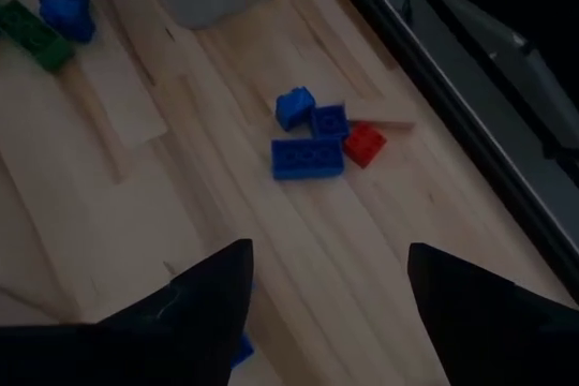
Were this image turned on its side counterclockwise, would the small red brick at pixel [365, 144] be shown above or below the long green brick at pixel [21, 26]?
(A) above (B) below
A
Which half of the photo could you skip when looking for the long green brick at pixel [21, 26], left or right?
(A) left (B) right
B
